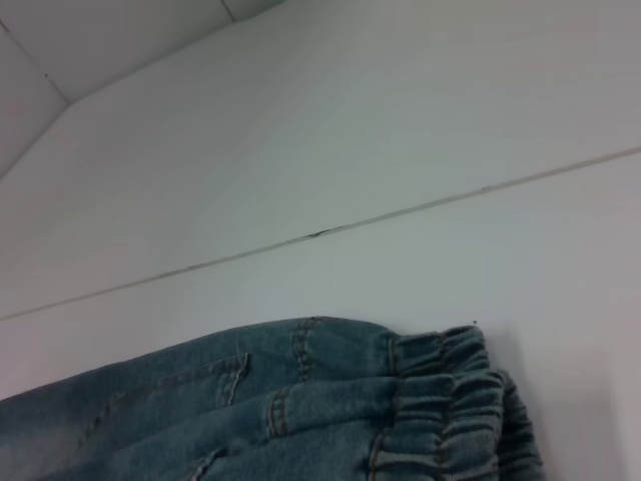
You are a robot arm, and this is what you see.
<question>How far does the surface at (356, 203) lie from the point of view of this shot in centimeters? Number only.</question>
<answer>42.1</answer>
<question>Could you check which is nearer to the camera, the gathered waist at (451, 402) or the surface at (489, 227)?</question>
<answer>gathered waist at (451, 402)</answer>
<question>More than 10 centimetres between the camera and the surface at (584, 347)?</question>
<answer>Yes.</answer>
